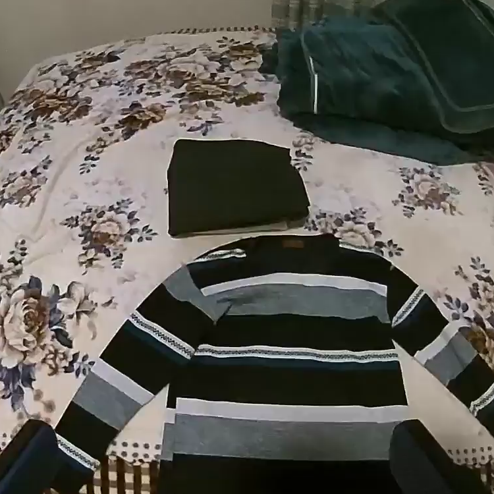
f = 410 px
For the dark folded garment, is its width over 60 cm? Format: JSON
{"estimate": false}

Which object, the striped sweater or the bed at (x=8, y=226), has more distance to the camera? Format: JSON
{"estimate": "bed"}

